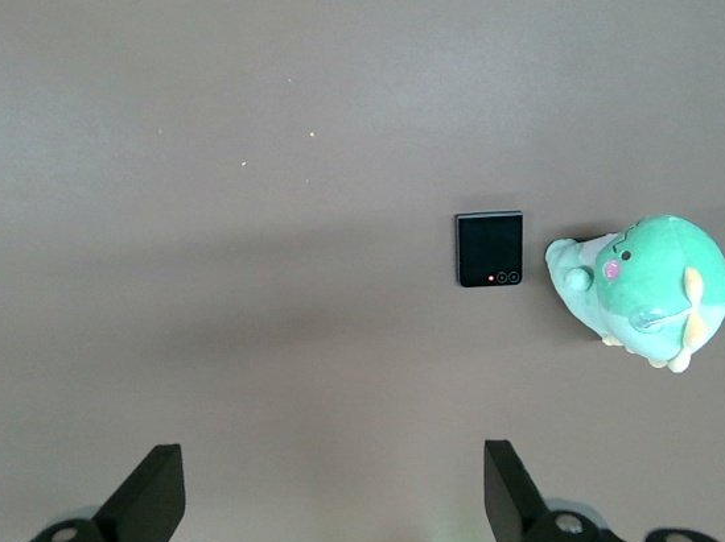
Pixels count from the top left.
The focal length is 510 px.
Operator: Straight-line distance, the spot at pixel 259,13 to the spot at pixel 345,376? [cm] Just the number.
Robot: 41.7
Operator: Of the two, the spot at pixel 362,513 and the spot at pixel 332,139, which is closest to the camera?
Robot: spot at pixel 332,139
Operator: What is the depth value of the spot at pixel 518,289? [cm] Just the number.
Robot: 58.6
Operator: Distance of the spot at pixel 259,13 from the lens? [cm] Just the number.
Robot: 52.7
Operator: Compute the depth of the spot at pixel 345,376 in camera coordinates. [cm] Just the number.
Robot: 62.4
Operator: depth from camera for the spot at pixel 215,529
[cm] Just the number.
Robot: 68.9
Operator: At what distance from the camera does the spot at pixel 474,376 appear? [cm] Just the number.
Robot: 61.5
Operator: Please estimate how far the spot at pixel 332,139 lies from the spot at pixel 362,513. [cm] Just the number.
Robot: 47.8
